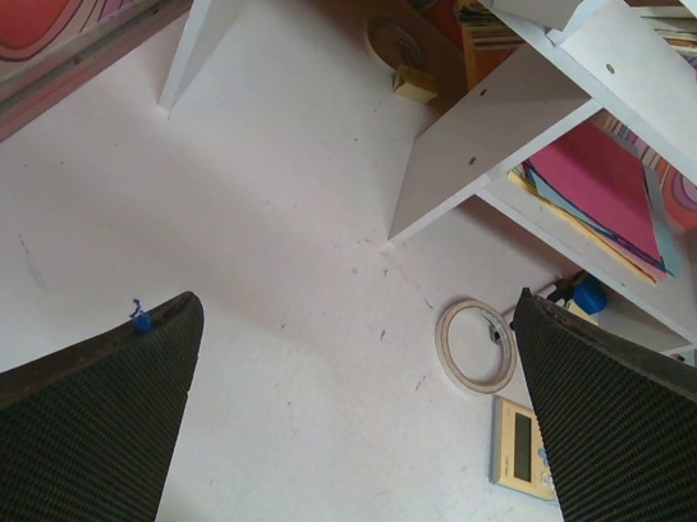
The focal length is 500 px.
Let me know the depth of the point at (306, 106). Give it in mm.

around 517 mm

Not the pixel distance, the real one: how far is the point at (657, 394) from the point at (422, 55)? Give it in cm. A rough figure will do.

around 65 cm

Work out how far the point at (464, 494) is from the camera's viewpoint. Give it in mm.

around 440 mm

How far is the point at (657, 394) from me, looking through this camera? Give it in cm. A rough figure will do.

around 8 cm

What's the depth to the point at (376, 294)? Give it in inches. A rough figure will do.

around 19 in

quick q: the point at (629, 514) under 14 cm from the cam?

yes

